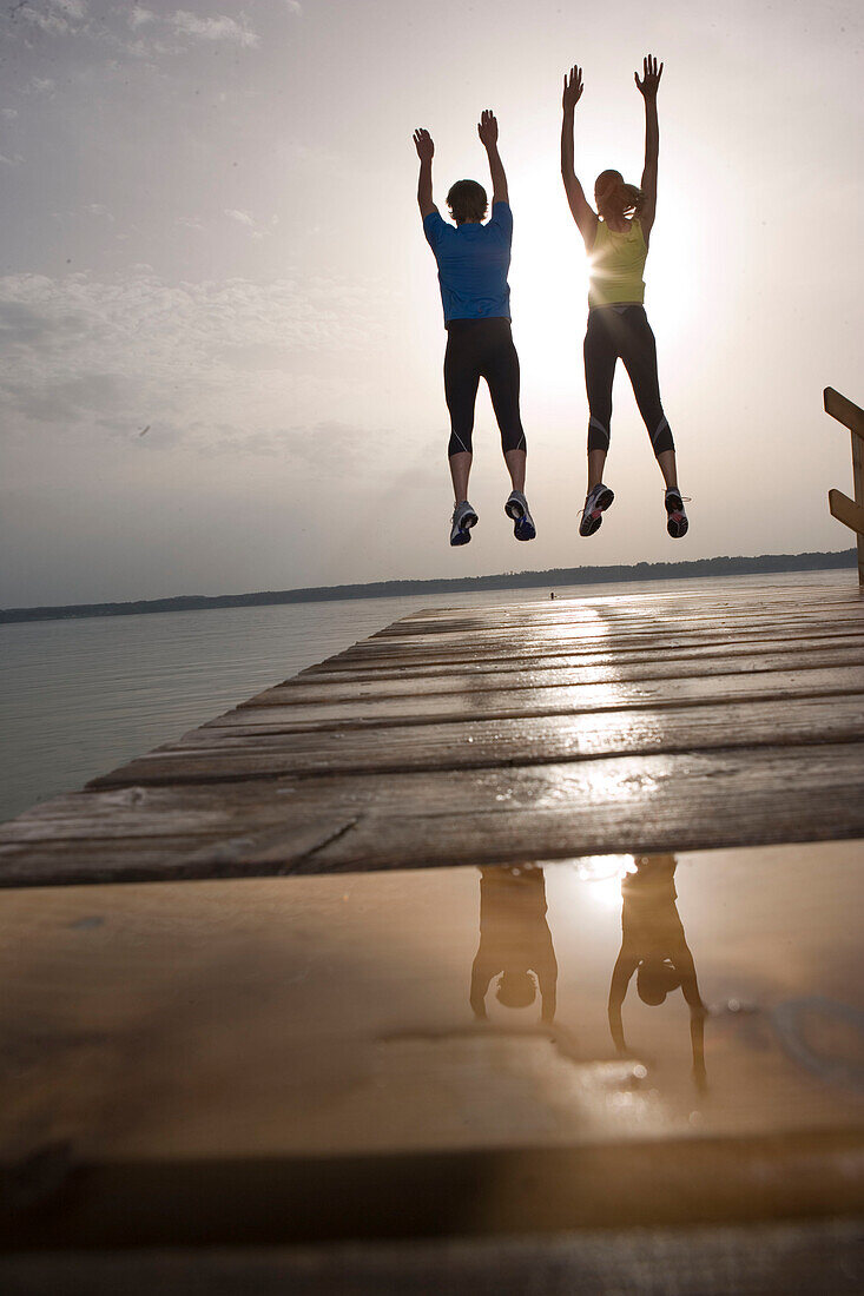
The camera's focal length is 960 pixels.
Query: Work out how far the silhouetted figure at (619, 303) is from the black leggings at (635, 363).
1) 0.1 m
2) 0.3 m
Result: 2
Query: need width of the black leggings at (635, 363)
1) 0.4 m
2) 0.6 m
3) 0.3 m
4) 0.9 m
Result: 3
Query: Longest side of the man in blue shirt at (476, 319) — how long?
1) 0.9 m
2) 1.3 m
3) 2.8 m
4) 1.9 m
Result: 4
